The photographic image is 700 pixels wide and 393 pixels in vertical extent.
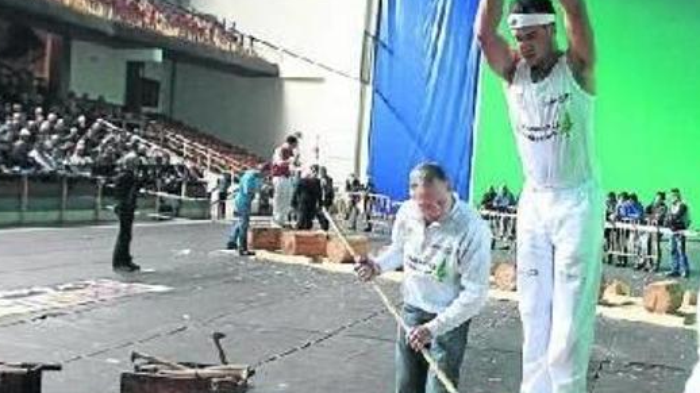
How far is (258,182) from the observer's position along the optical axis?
17687 millimetres

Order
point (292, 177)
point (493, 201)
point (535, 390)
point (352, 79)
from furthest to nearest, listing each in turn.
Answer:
point (352, 79) → point (493, 201) → point (292, 177) → point (535, 390)

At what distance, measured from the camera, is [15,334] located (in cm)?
855

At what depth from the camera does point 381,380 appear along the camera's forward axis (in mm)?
7676

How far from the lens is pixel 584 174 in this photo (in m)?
4.25

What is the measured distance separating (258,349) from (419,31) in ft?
78.3

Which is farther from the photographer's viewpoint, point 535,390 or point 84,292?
point 84,292

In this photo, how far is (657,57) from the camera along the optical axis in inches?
1108

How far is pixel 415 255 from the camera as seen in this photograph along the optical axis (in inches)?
195

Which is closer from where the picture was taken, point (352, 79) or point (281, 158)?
point (281, 158)

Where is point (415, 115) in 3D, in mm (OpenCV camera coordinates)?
(1909, -2358, 31656)

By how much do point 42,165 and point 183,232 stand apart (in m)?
3.26

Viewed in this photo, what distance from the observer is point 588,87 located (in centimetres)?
422

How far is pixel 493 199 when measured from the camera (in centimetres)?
2778

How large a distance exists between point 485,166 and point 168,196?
8785 mm

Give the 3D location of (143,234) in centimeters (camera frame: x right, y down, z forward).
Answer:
(-384, 70, 2061)

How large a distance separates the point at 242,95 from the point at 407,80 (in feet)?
31.2

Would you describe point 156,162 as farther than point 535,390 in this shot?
Yes

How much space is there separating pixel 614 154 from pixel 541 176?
24682 millimetres

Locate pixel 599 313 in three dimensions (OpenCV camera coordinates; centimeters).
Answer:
(298, 140, 1293)

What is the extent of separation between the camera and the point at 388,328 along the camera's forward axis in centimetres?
1021

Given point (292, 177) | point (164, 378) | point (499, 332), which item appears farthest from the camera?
point (292, 177)

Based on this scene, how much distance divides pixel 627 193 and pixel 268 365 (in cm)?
1995
